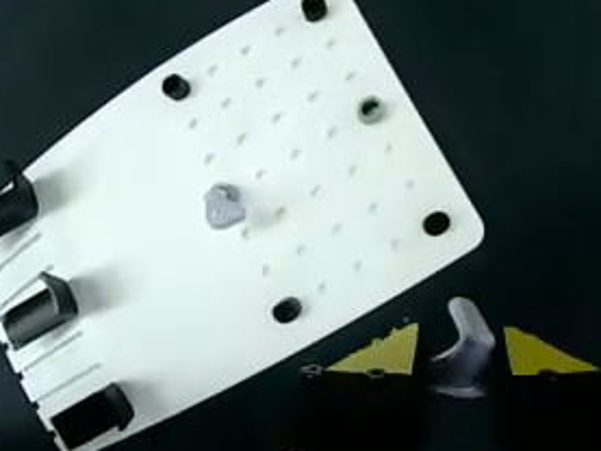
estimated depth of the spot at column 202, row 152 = 8.9 inches
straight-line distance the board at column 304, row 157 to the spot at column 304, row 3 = 2.9 inches
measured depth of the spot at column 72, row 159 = 9.5 inches
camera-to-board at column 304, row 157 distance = 8.5 inches
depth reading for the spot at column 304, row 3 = 8.0 inches
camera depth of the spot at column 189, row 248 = 8.9 inches
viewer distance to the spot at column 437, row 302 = 8.4 inches
